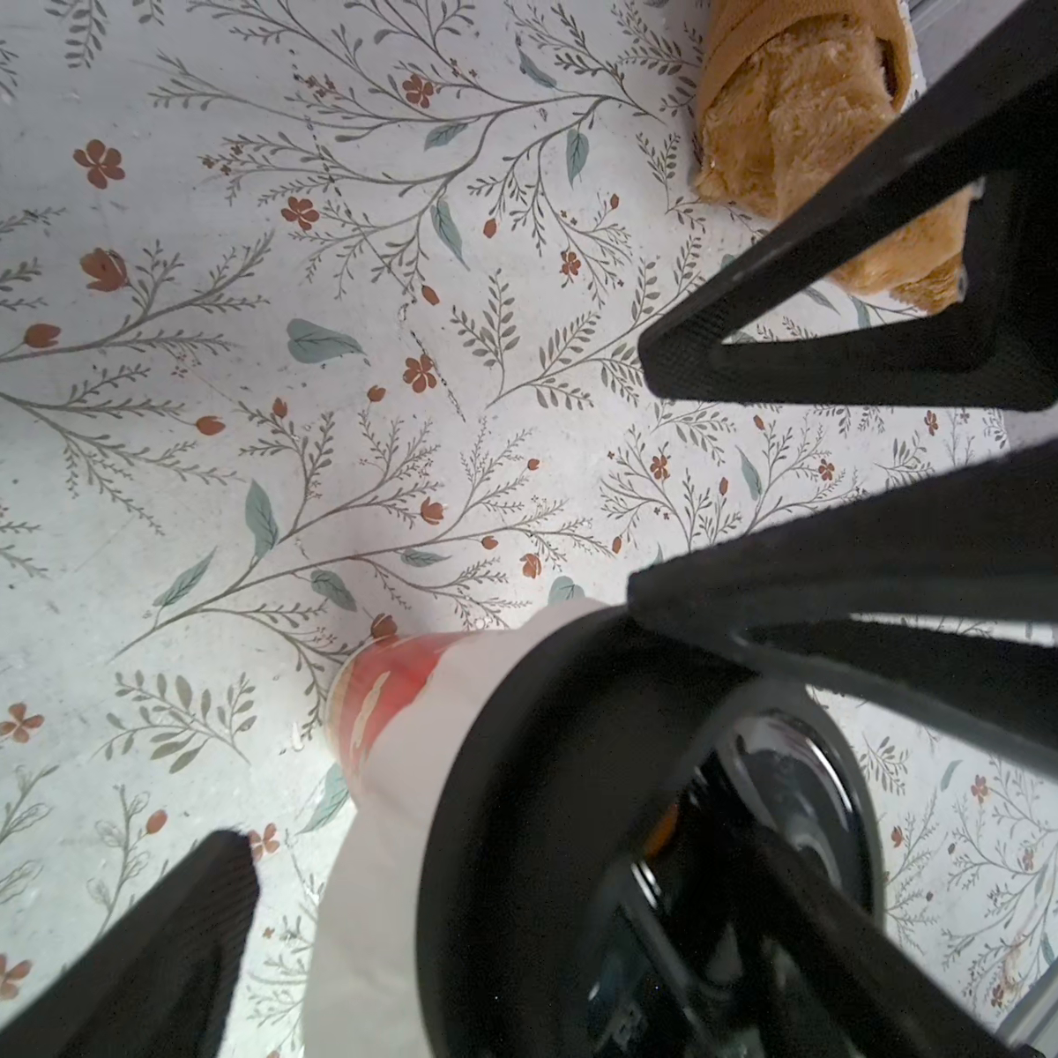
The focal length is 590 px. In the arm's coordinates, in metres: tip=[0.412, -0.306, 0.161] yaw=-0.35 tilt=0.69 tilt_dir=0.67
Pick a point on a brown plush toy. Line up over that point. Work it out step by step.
Brown plush toy: at (806, 68)
Where the gripper would land: (366, 714)
Offset right in the picture ≈ 0.198 m
Offset up in the picture ≈ 0.271 m
Picture right, in the arm's axes = (cos(yaw), sin(yaw)) = (cos(-0.35), sin(-0.35)) = (0.939, -0.343)
Picture up, in the arm's axes = (-sin(yaw), cos(yaw)) = (0.343, 0.939)
Move = offset right × picture right + offset up × picture up = 0.198 × (0.939, -0.343) + 0.271 × (0.343, 0.939) = (0.279, 0.187) m
Goal = tip + move = (0.412, -0.306) + (0.279, 0.187) = (0.691, -0.119) m
Distance to move = √(0.279² + 0.187²) = 0.336 m
Lined up to begin with (within 0.02 m)? 0.336 ≥ 0.02, so no
